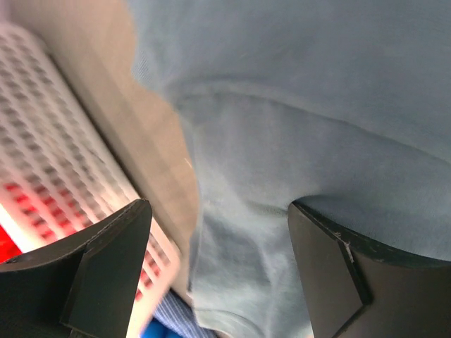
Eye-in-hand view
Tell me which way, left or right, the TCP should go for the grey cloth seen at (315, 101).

I'm going with right.

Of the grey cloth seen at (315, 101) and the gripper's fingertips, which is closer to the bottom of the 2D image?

The gripper's fingertips are nearer the bottom of the 2D image than the grey cloth seen at (315, 101).

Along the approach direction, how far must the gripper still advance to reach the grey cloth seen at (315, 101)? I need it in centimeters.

Roughly 1.0 cm ahead of the tips.

